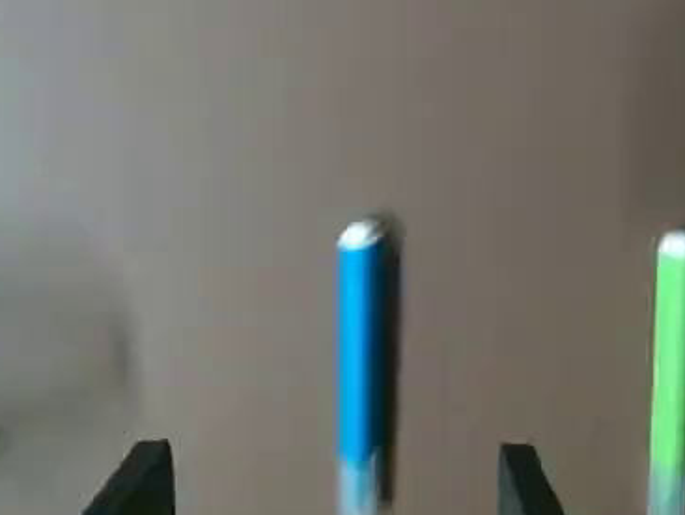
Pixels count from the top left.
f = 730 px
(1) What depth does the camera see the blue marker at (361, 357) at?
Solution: I'd estimate 29.9 cm.
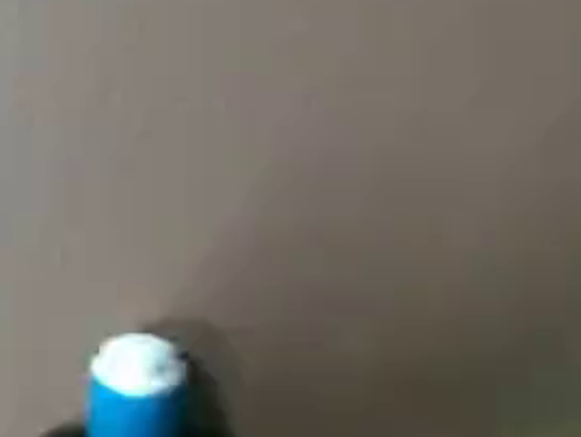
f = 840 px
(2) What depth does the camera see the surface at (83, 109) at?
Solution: I'd estimate 13.6 cm.
